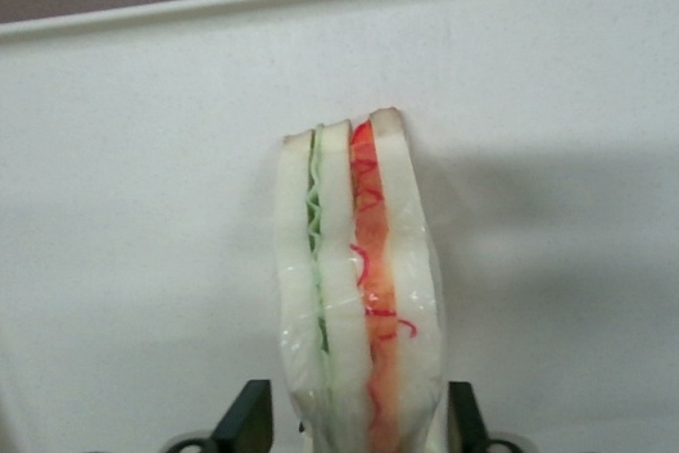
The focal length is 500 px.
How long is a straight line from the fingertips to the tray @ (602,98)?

Estimated at 14.2 cm.

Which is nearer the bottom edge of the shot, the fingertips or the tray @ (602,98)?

The fingertips are nearer the bottom of the shot than the tray @ (602,98).

